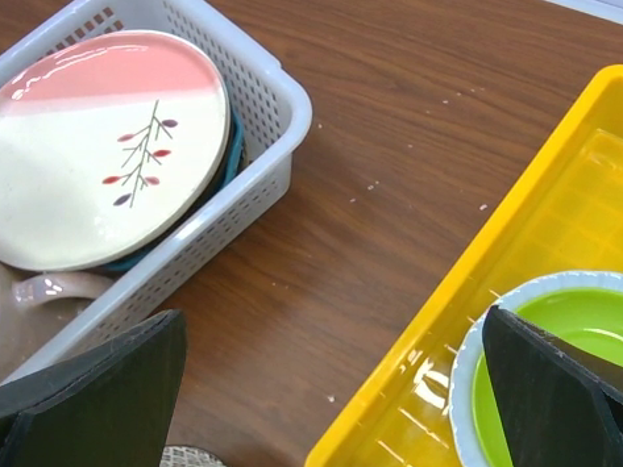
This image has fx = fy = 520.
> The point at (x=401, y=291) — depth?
~40.3 centimeters
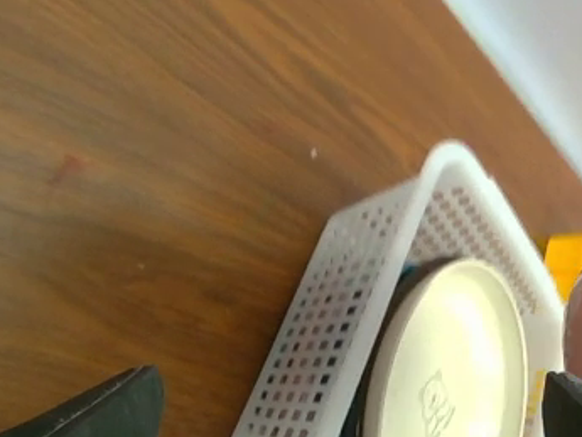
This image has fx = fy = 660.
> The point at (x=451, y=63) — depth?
~59.9 centimeters
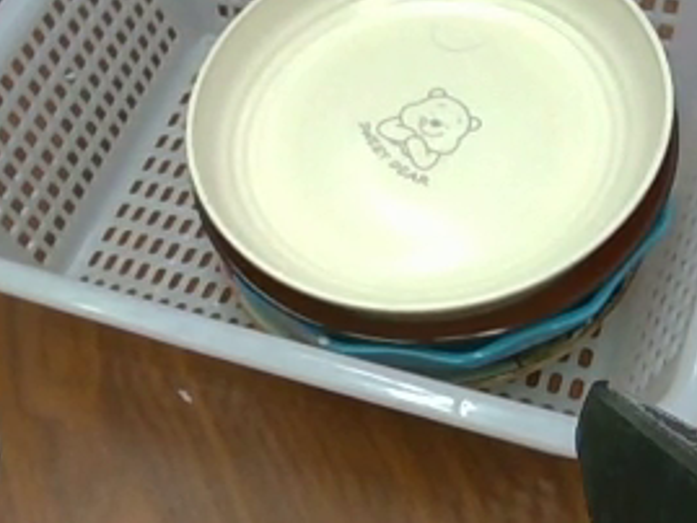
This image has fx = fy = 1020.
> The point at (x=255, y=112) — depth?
~45.1 centimeters
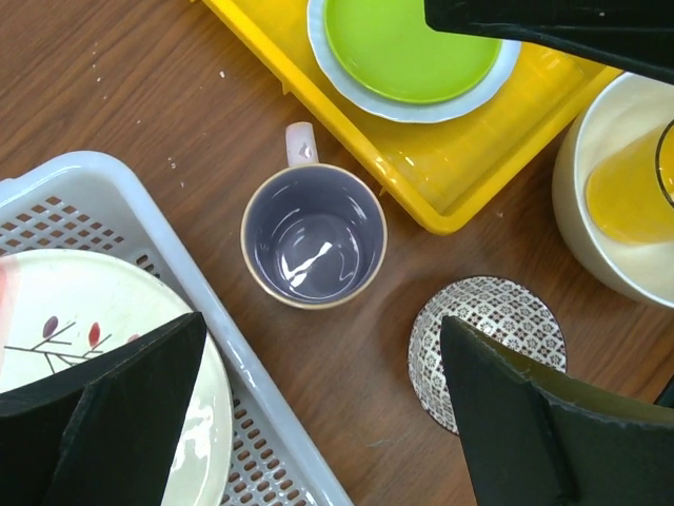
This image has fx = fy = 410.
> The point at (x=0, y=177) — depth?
~35.1 centimeters
